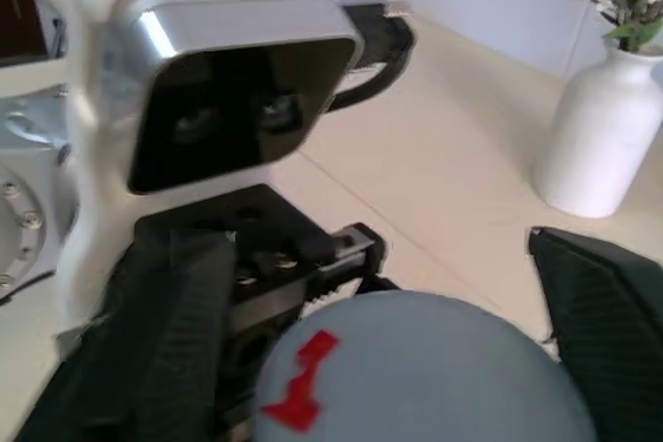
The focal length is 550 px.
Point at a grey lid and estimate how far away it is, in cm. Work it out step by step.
Position in the image: (453, 431)
Edge pixels: (255, 415), (587, 415)
Size in pixels = 587 − 255 = 332 px
Real size ≈ 4.7 cm
Distance from the camera = focal length × real size / size in pixels = 550 × 4.7 / 332 = 7.8 cm
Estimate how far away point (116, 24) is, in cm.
8.9
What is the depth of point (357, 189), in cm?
46.2
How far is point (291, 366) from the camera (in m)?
0.082
